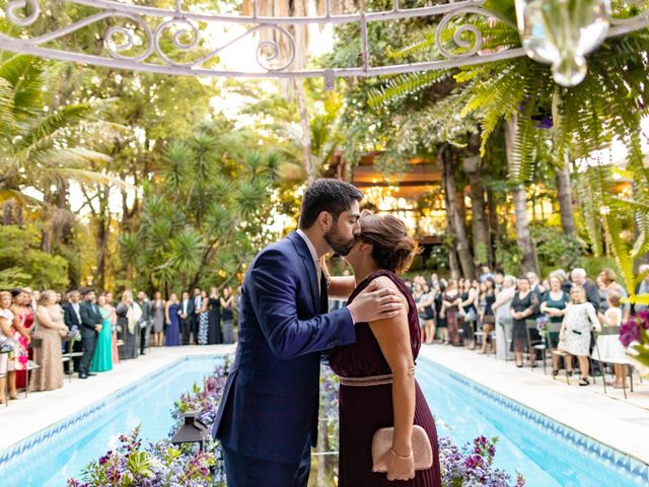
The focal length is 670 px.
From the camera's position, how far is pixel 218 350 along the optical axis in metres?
18.4

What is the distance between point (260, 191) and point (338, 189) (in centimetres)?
2090

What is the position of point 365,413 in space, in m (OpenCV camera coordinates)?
(0.15, 0.62, 2.45)

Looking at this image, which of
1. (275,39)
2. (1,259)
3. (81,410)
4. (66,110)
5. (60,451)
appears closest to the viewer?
(275,39)

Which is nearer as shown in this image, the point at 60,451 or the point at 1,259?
the point at 60,451

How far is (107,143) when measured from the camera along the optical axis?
21.9m

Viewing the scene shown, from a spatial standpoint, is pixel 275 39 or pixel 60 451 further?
pixel 60 451

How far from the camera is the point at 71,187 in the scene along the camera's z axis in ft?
84.2

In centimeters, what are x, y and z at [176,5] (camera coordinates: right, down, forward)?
(-71, -115, 321)

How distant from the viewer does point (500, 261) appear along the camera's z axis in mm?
20109

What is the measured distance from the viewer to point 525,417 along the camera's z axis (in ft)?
26.6

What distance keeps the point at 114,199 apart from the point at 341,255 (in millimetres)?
26636

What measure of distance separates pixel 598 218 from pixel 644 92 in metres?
0.42

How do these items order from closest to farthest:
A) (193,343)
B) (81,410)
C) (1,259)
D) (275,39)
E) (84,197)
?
(275,39)
(81,410)
(1,259)
(193,343)
(84,197)

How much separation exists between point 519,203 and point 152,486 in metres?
15.6

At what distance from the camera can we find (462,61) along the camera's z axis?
2514mm

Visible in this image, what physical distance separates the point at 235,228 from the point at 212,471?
1923 cm

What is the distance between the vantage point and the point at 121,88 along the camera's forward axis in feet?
80.0

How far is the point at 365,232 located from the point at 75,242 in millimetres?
22690

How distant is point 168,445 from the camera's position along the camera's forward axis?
4.26 meters

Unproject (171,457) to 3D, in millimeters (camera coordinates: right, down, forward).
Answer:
(-874, 1223, 3814)

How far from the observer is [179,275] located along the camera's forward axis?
2383 centimetres

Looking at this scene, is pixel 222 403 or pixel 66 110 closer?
pixel 222 403
